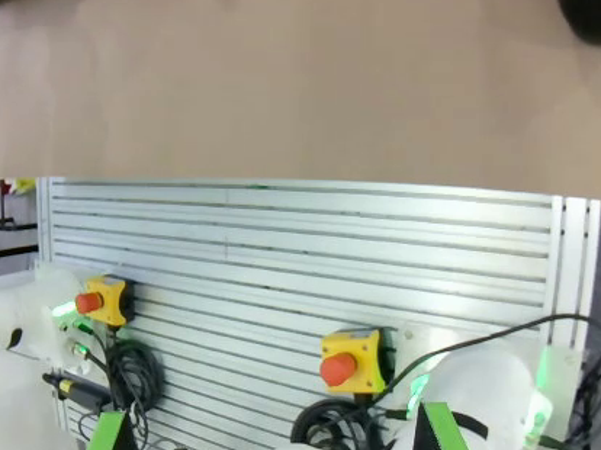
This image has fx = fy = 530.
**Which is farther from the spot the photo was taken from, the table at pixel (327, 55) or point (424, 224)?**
point (424, 224)

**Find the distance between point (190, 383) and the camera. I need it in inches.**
35 inches

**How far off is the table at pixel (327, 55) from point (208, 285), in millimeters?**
441 millimeters

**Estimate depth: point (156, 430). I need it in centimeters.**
95 centimeters

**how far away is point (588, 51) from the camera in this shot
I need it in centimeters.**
43 centimeters

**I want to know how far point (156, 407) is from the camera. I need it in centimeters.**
94 centimeters

